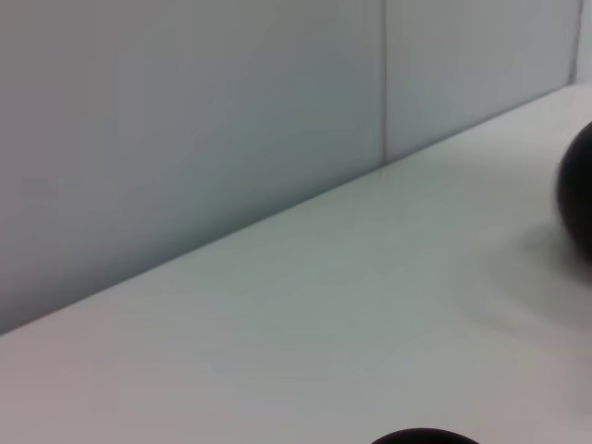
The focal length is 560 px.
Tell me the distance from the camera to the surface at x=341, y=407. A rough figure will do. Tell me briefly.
That's 26 cm.
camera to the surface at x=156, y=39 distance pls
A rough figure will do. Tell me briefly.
Close to 37 cm.
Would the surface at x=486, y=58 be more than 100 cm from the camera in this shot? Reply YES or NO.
NO.
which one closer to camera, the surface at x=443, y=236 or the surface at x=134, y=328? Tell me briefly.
The surface at x=134, y=328 is nearer the lens.
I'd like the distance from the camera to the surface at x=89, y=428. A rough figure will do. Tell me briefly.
27 cm, roughly.
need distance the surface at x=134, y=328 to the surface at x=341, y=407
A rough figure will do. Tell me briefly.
roughly 14 cm
